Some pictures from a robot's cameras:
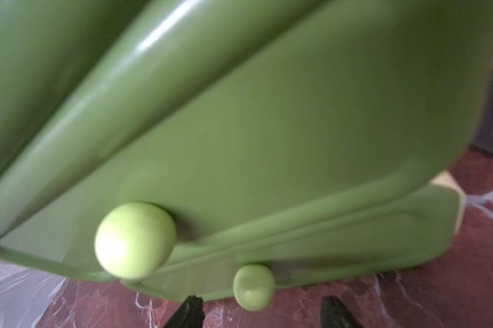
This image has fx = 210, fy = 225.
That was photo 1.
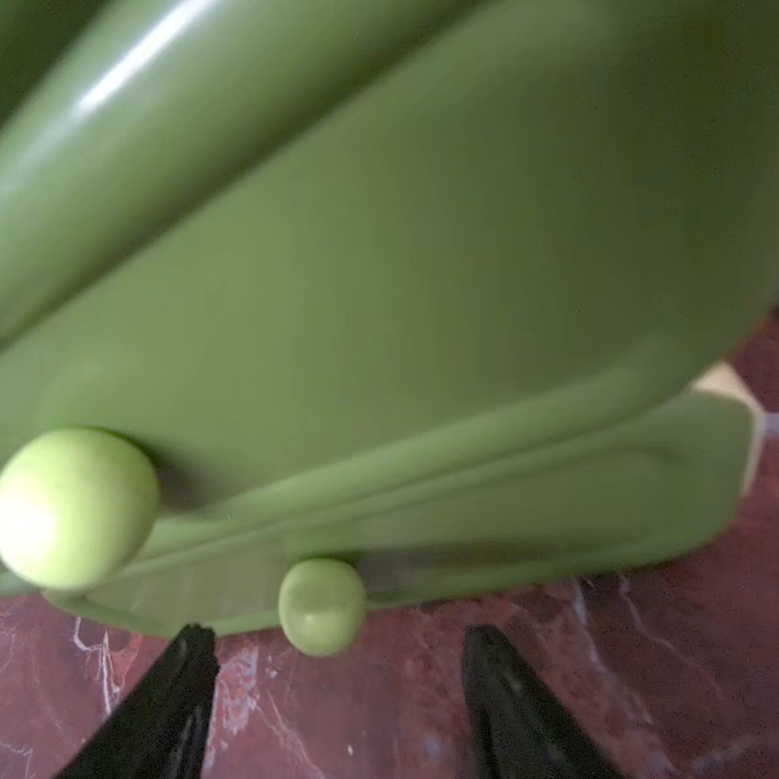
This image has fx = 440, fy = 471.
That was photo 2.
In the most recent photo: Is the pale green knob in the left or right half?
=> left
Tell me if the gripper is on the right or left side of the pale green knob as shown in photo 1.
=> right
